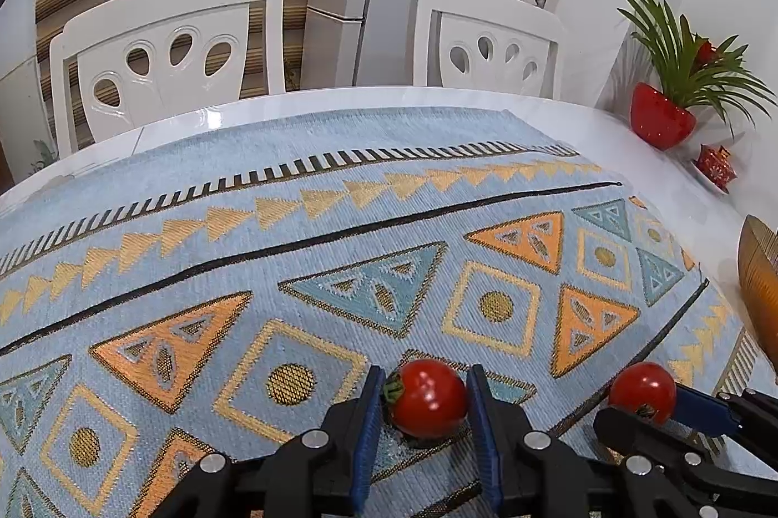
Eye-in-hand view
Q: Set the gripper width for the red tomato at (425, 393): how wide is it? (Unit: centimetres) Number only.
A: 2.6
